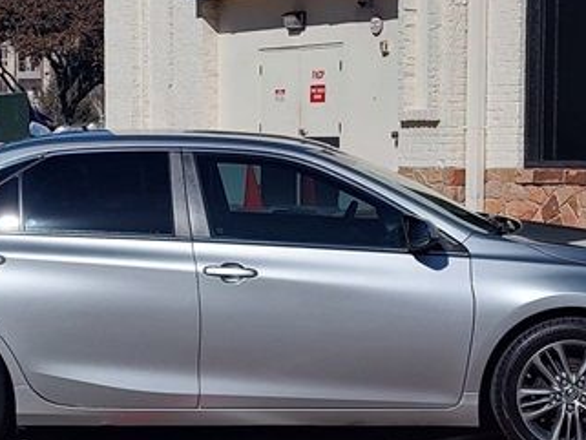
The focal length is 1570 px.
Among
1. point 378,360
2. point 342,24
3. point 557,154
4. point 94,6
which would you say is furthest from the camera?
point 94,6

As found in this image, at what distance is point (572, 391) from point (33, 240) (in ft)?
8.82

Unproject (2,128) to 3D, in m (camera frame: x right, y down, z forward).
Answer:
(-5.81, -1.83, 31.38)

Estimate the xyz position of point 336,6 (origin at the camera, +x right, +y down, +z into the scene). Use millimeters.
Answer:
(573, -2795, 20564)

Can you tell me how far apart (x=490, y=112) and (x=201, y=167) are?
33.4ft

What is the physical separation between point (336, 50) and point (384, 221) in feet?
43.2

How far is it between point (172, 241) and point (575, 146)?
9.95 meters

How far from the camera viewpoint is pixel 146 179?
7.71 m

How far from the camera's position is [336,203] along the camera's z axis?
25.2 feet

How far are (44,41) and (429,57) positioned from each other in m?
37.3

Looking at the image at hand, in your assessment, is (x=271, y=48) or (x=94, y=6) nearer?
(x=271, y=48)

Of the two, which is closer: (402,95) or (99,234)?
(99,234)

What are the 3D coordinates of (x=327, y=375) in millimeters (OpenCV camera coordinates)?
(164, 737, 7468)

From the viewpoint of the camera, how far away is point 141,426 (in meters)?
7.87

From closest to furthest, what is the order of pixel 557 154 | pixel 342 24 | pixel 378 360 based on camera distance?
pixel 378 360
pixel 557 154
pixel 342 24

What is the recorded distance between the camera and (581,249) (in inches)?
304

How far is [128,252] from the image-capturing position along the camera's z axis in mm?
7512

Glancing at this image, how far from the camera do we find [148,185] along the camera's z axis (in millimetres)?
7703

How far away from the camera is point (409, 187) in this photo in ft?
26.3

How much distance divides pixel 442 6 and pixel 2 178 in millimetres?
10689

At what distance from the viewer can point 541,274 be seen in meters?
7.49

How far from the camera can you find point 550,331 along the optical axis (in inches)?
295

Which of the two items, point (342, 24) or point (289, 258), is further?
point (342, 24)
